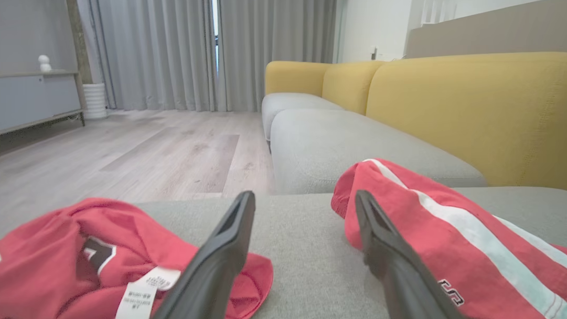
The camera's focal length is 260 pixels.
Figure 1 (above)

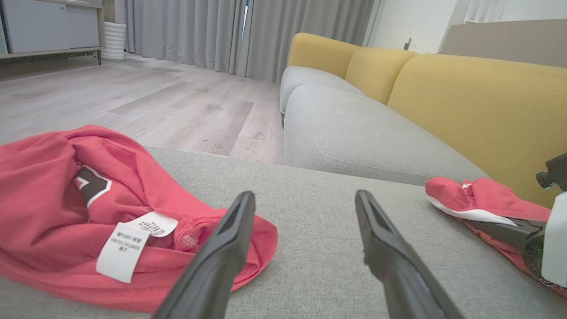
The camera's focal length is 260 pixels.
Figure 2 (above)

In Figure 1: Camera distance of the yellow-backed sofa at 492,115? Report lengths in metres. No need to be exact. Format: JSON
{"estimate_m": 0.7}
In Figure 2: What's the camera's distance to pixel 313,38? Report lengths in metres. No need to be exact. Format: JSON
{"estimate_m": 2.6}
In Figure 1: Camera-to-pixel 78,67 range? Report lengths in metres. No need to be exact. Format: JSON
{"estimate_m": 2.7}
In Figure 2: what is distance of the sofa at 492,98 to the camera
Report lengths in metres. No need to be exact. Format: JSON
{"estimate_m": 0.8}
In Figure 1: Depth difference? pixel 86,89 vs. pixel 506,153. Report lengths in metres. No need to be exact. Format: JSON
{"estimate_m": 1.9}
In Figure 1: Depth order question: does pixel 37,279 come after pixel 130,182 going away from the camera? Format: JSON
{"estimate": false}
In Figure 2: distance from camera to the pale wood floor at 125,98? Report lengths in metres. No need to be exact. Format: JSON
{"estimate_m": 1.7}
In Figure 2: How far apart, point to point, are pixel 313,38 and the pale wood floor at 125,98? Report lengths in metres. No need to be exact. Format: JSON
{"estimate_m": 1.8}
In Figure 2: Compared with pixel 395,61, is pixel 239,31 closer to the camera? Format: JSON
{"estimate": false}
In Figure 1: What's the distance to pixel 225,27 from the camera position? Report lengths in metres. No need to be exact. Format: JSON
{"estimate_m": 3.3}
